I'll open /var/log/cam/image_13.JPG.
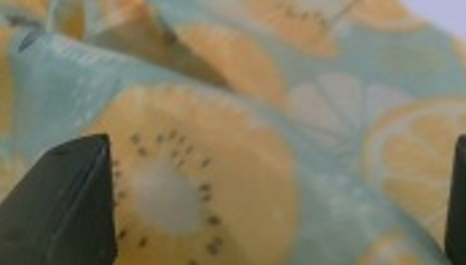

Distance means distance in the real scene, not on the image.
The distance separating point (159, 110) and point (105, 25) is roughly 5.0 centimetres.
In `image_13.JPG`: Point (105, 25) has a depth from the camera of 14.6 centimetres.
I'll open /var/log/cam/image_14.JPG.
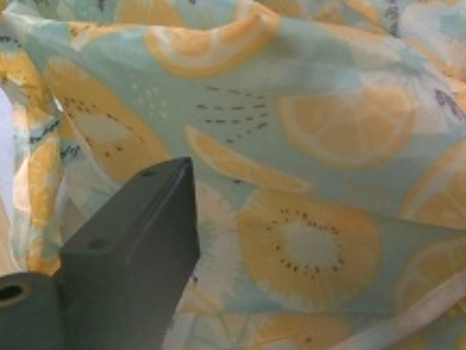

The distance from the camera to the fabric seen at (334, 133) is 11.5 centimetres.
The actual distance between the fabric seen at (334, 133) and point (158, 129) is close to 5.3 centimetres.
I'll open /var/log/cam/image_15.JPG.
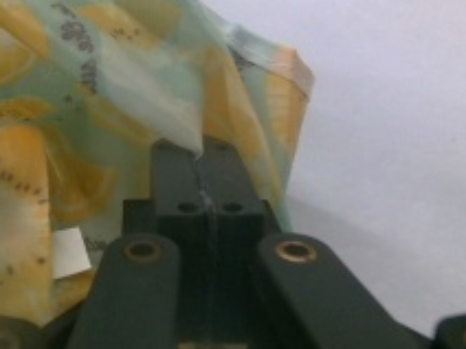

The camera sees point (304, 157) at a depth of 19.2 centimetres.
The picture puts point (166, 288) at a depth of 6.2 centimetres.
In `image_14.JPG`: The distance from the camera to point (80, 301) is 7.3 centimetres.
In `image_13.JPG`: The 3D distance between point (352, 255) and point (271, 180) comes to 1.8 centimetres.
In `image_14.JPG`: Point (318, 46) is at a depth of 11.0 centimetres.
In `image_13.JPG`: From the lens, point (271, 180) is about 9.9 centimetres away.
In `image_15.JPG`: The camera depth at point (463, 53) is 22.5 centimetres.
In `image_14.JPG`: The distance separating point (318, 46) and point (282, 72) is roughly 1.1 centimetres.
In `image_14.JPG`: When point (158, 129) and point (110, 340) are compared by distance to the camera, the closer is point (110, 340).
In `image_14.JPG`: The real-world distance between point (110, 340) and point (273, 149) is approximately 6.5 centimetres.
